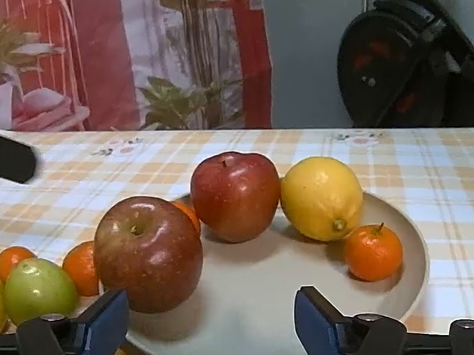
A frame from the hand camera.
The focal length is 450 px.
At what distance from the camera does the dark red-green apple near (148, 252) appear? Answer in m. The dark red-green apple near (148, 252) sits about 0.230 m away.
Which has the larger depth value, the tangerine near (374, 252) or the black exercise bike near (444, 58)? The black exercise bike is further.
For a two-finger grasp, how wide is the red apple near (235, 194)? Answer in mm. Something like 60 mm.
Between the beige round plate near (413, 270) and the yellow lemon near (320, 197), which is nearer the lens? That's the beige round plate.
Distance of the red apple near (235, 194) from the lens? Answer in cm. Around 28.2 cm.
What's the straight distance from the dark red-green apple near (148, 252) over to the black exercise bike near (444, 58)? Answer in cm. It's about 120.3 cm.
